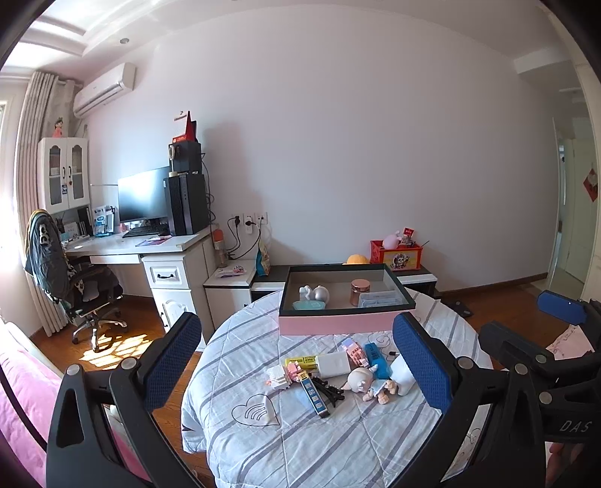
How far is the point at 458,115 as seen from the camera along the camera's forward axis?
132.7 cm

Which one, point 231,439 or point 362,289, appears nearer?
point 231,439

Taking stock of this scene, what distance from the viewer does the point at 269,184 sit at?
155.4 centimetres

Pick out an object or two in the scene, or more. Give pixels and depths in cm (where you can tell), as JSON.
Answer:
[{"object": "copper-lidded jar", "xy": [360, 291]}, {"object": "yellow pack", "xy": [302, 361], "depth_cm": 35.7}, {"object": "white box", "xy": [333, 364], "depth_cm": 33.2}, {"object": "striped quilt", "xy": [301, 443], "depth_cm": 21.2}, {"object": "blue case", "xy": [376, 357], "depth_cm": 33.7}, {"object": "pink-sided open box", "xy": [346, 323], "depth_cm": 43.5}]

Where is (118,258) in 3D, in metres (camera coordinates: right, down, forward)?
(-1.097, 0.073, 1.134)

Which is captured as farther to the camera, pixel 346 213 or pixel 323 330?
pixel 346 213

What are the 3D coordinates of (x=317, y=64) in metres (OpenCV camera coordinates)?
(0.162, -1.342, 1.303)

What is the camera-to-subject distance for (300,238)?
5.410 ft

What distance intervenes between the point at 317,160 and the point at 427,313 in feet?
4.240

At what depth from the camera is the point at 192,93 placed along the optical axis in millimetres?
1372

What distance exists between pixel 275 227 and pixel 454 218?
1.445 meters

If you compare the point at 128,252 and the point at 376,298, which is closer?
the point at 376,298

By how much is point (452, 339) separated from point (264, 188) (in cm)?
144.3

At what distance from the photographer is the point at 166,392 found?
0.218 feet

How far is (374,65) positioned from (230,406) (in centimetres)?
203.1

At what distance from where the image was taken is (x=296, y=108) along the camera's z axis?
1408mm

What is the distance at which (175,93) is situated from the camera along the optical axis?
136.6 centimetres

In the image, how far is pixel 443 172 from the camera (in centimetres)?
147.3
